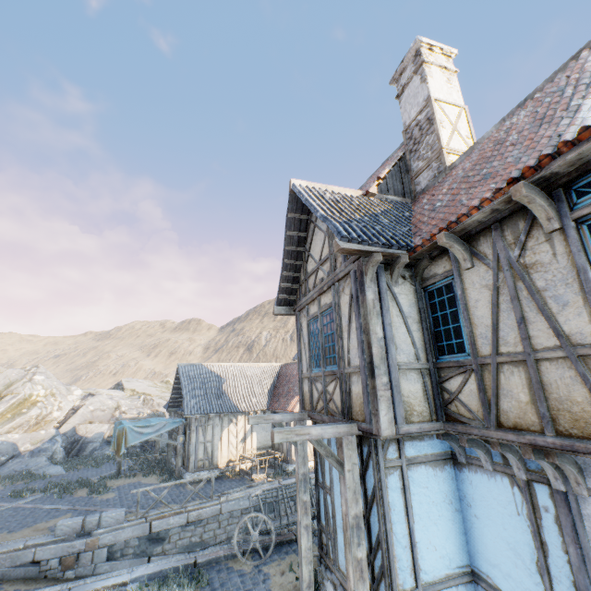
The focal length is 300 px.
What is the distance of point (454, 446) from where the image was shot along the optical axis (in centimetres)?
518

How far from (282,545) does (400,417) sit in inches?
306

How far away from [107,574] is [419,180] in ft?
46.2

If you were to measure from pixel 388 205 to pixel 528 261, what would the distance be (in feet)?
16.0

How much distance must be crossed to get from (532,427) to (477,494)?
213 centimetres

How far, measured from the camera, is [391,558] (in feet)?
15.0

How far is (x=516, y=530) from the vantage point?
427cm

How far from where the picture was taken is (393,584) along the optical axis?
449cm

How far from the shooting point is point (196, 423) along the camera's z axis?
1700 centimetres

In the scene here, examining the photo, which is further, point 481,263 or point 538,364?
point 481,263

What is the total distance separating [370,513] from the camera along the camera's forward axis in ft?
16.7

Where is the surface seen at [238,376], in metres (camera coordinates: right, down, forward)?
(-3.95, 5.62, 20.55)

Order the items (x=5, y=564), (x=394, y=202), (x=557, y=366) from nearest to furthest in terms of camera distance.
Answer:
(x=557, y=366) < (x=394, y=202) < (x=5, y=564)

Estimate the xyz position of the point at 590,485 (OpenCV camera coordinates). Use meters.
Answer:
(3.50, 2.25, 3.50)

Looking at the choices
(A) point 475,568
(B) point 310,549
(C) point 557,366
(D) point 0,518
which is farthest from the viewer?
(D) point 0,518

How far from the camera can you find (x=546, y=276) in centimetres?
353

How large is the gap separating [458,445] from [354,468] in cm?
187

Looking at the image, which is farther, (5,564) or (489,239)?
(5,564)

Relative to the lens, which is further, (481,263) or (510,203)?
(481,263)

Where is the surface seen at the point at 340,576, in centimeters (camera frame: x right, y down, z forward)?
(89, 562, 590)

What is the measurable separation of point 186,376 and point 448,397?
17190 millimetres

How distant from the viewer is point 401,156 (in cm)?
933

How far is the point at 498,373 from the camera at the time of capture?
404 cm
